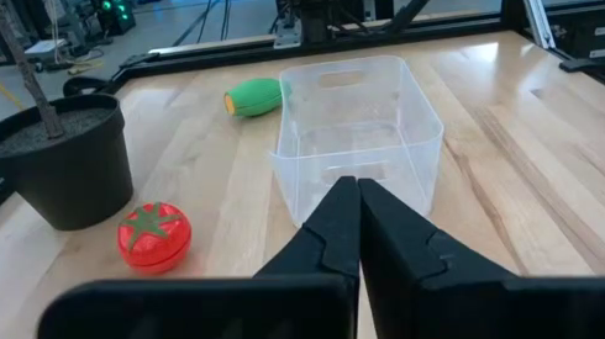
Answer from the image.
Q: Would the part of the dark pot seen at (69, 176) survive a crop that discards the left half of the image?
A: No.
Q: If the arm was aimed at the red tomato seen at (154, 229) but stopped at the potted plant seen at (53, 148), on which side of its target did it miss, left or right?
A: Left.
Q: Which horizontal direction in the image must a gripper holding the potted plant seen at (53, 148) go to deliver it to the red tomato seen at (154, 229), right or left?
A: Right.
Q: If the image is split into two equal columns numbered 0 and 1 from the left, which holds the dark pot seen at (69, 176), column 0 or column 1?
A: Column 0.
